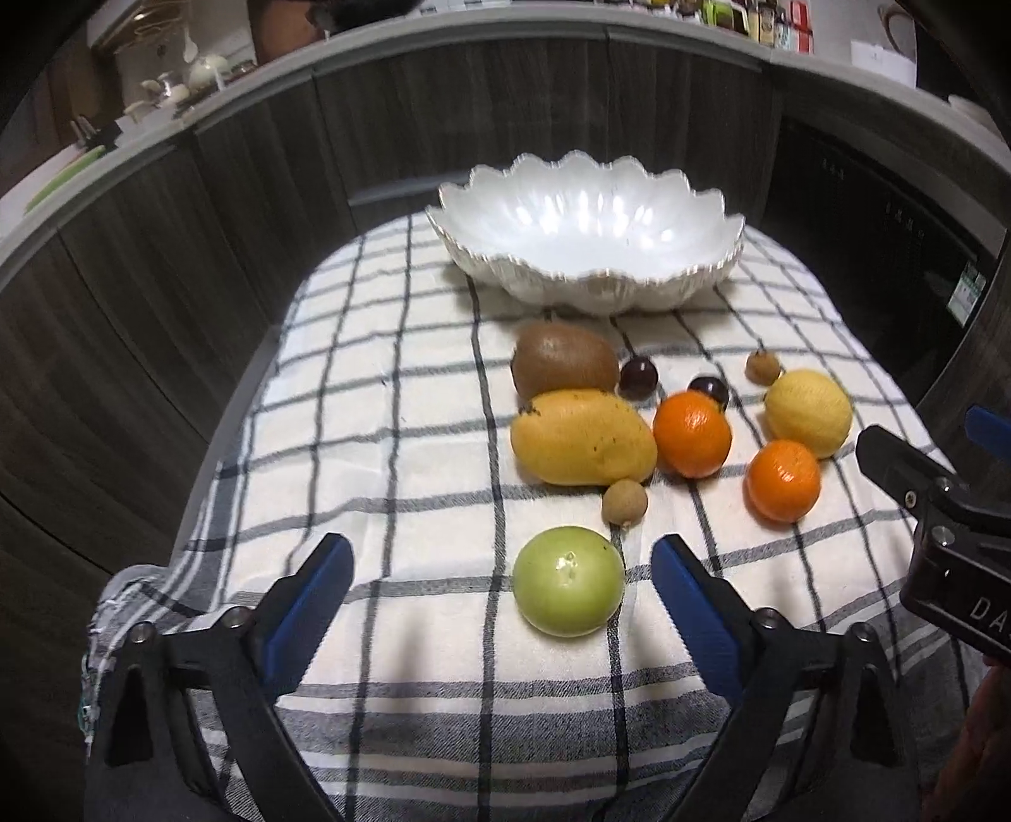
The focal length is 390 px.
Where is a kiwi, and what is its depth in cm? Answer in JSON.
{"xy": [556, 355], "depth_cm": 20.9}
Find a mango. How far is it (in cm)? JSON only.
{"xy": [570, 435], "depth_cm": 18.4}
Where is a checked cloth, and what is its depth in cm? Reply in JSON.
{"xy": [429, 706], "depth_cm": 14.1}
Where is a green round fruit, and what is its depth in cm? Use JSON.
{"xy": [567, 575], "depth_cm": 13.7}
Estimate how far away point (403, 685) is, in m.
0.148
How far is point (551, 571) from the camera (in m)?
0.140
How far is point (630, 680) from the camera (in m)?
0.141
